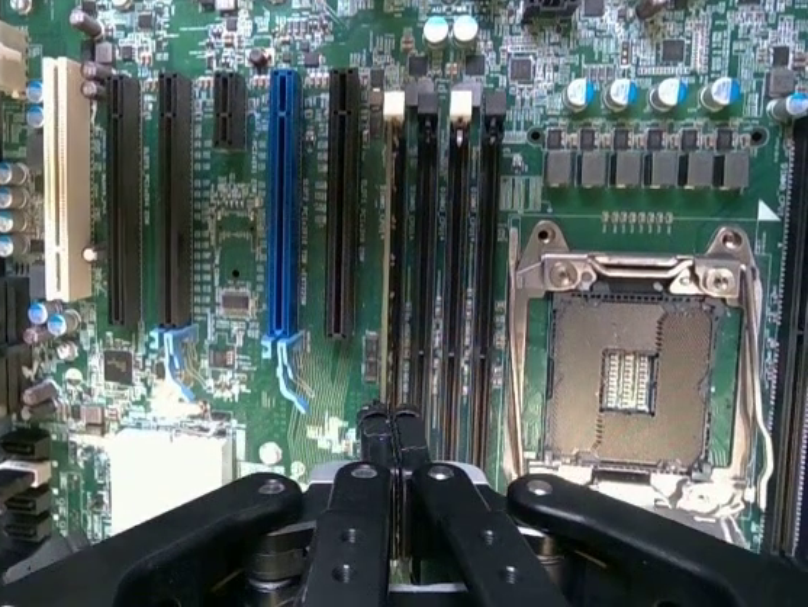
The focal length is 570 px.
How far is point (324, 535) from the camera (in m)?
0.086
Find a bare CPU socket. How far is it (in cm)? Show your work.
Position in the image: (625, 359)
Edge pixels: (624, 465), (634, 297)
Apparent size = √((634 - 624)² + (465 - 297)²) = 168 px
Actual size ≈ 5.6 cm
Depth = focal length · actual size / apparent size = 570 · 5.6 / 168 = 19.0 cm
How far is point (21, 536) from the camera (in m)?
0.224
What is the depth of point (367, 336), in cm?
20.1
